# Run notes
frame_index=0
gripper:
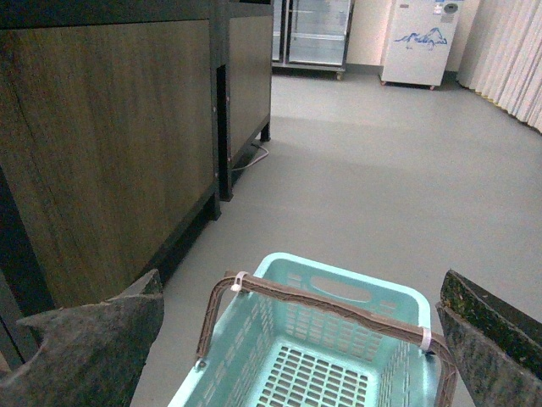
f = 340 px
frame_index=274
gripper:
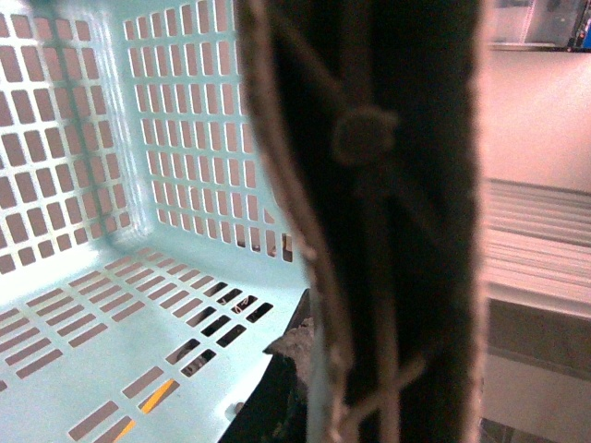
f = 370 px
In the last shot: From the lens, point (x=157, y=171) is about 31.5 cm away.
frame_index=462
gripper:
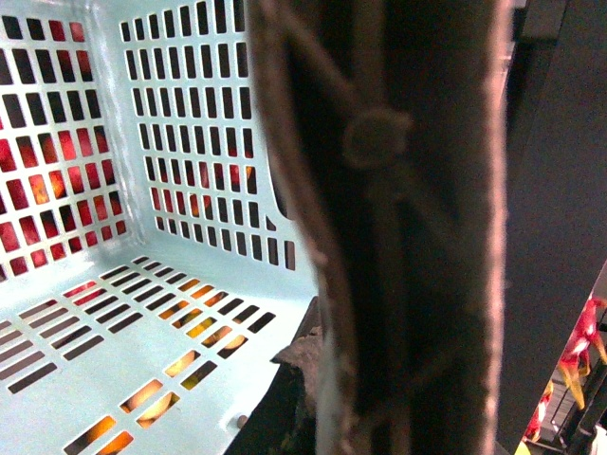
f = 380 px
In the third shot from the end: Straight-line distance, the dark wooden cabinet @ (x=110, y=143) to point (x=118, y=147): 2.3 cm.
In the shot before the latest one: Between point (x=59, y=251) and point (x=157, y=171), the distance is 10.1 cm.
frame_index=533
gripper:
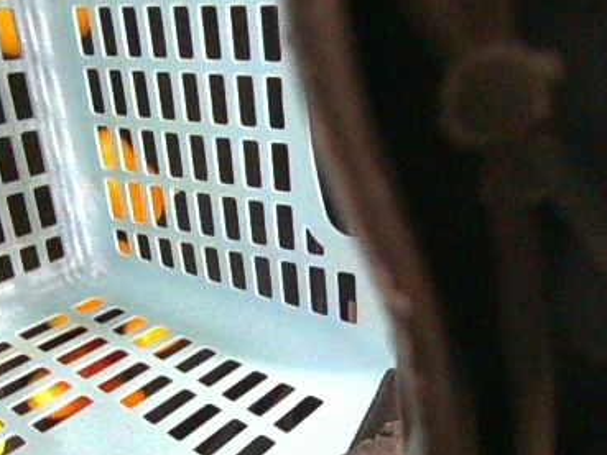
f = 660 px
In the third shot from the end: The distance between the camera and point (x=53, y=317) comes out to 25.8 cm.
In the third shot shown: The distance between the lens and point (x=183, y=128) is 28.4 cm.
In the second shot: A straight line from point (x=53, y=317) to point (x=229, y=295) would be 12.4 cm long.
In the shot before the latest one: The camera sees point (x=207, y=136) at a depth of 27.8 cm.
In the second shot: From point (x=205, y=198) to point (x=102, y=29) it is 14.6 cm.
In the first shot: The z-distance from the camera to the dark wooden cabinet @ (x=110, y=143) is 54.7 cm.
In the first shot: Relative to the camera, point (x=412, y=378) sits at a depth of 42.3 cm.
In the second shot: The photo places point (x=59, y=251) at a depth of 29.5 cm.
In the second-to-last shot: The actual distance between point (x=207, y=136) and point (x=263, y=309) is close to 13.3 cm.
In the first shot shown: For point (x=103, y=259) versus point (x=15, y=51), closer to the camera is point (x=15, y=51).
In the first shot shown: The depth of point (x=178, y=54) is 71.5 cm.
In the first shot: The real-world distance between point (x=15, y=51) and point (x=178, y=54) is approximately 38.6 cm.
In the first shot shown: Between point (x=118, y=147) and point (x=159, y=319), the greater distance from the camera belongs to point (x=118, y=147).
